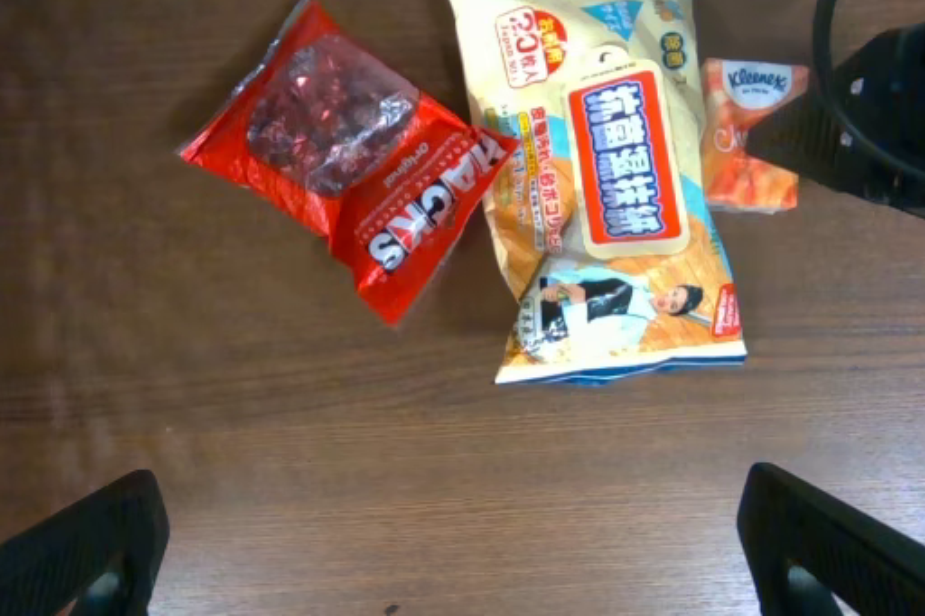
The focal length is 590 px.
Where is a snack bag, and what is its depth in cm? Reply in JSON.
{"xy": [329, 136], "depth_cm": 29.9}
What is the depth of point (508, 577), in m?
0.334
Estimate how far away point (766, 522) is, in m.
0.088
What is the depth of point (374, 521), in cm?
33.6
